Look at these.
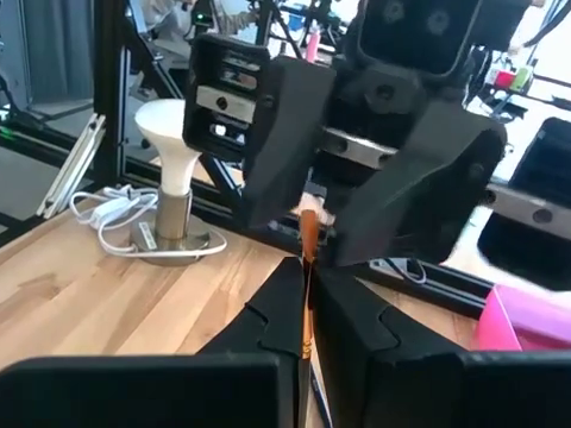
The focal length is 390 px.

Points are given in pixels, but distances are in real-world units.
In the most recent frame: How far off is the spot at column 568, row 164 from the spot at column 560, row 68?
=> 4157 millimetres
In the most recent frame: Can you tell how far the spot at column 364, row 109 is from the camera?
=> 164 millimetres
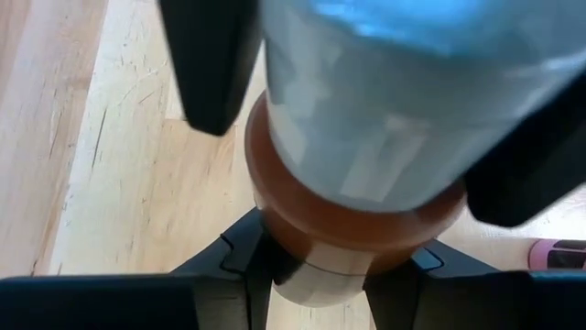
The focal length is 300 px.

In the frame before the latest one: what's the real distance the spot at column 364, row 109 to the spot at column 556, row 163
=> 73 millimetres
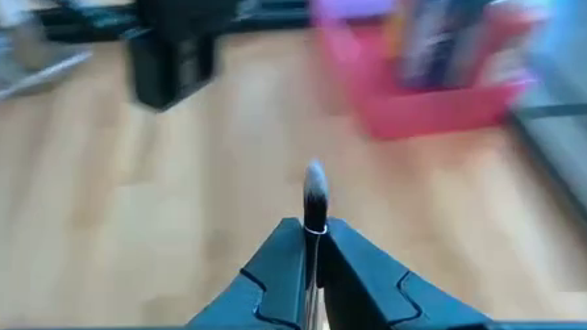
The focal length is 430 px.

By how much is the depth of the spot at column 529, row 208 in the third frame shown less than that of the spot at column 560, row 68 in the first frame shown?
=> 2942 millimetres
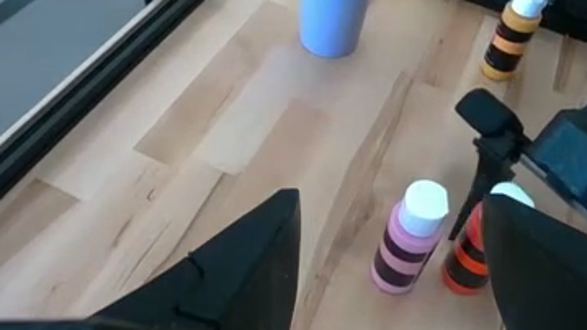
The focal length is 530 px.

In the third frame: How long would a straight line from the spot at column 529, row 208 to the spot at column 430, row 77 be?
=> 198 millimetres
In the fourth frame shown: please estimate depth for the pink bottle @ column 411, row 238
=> 311 millimetres
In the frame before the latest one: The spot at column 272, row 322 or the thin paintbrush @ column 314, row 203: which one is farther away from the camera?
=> The thin paintbrush @ column 314, row 203
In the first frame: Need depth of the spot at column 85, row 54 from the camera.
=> 2968 millimetres
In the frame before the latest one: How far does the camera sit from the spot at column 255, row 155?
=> 468 millimetres
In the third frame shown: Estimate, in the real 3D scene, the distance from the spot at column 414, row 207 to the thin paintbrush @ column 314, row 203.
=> 348 millimetres
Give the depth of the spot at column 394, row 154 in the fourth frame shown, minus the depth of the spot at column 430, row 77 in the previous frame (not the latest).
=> -96 millimetres
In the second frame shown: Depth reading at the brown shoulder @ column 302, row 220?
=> 59 millimetres
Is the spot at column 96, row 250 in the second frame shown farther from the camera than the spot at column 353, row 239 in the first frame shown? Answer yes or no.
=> Yes
